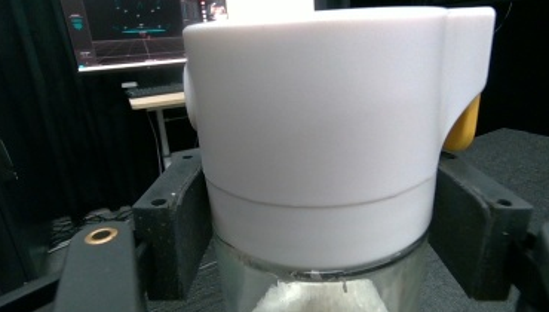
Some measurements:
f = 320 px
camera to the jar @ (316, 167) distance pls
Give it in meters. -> 0.057 meters
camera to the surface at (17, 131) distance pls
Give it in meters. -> 1.463 meters
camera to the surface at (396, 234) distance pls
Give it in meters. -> 0.065 meters
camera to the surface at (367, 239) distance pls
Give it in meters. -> 0.063 meters
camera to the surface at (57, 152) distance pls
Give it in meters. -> 1.677 meters
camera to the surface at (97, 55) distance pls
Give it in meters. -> 1.444 meters
